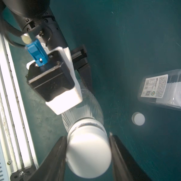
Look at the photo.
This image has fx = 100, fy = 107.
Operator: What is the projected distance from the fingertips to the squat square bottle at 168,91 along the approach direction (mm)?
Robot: 146 mm
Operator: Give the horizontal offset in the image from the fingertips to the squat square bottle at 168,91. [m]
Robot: 0.186 m to the right
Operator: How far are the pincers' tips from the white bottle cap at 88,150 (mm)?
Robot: 10 mm
